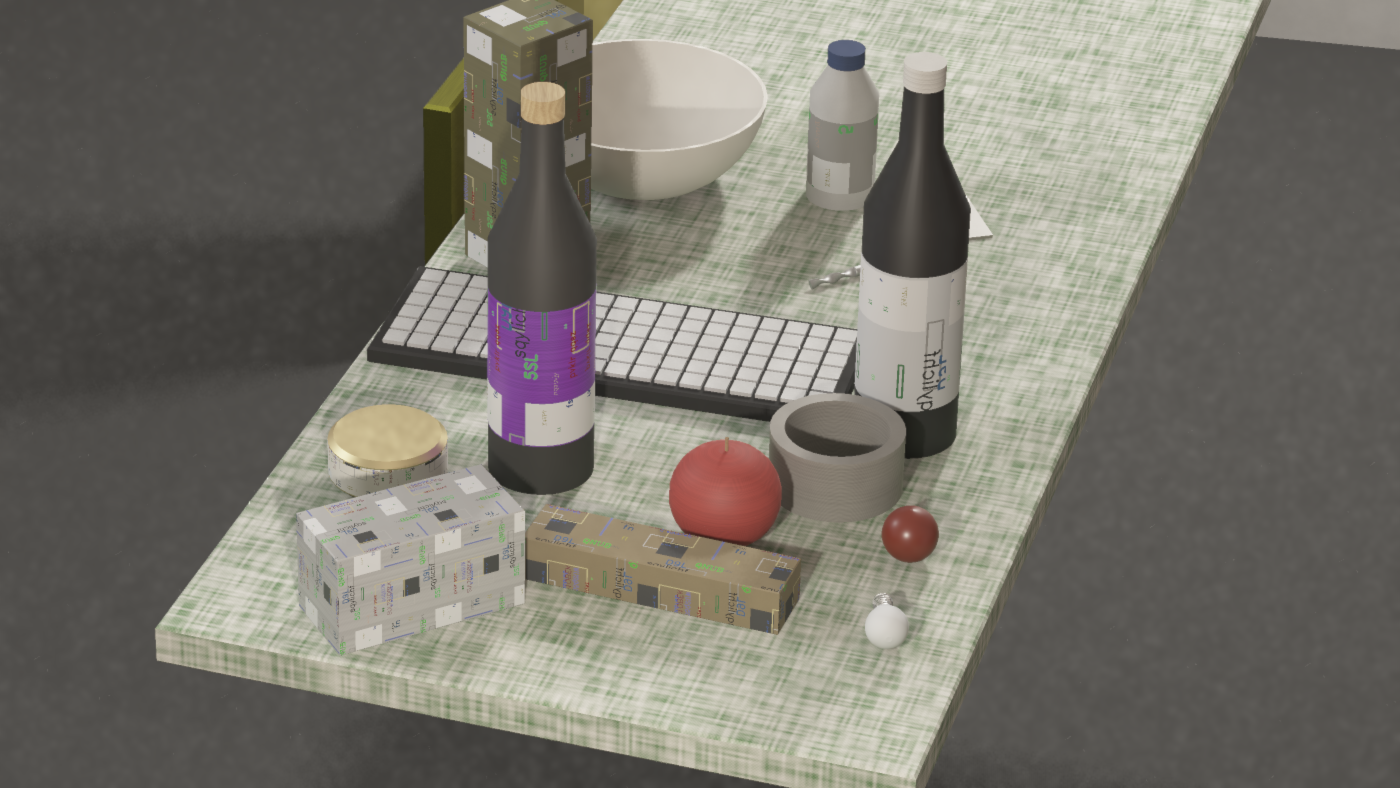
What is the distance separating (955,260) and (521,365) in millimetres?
315

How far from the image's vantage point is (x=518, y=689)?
279.7 centimetres

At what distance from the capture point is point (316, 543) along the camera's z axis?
2812mm

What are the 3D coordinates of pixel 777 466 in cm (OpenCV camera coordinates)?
(5.5, 5.1, 298.6)

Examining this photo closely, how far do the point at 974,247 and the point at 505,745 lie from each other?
40.91 inches

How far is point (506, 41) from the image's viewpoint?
315.8 centimetres

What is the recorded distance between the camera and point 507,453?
2993 millimetres

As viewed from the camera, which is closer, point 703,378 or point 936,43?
point 703,378

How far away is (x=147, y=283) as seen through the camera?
193.98 inches

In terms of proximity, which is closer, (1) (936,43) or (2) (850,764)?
(2) (850,764)

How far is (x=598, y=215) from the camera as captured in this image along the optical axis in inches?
132.11

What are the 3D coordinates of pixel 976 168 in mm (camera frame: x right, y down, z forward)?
(225, -183, 3439)

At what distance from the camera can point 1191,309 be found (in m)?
4.933

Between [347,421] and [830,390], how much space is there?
35.8 centimetres

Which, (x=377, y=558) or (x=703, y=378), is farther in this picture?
(x=703, y=378)

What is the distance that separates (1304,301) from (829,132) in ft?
5.675

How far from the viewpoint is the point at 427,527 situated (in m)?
2.822

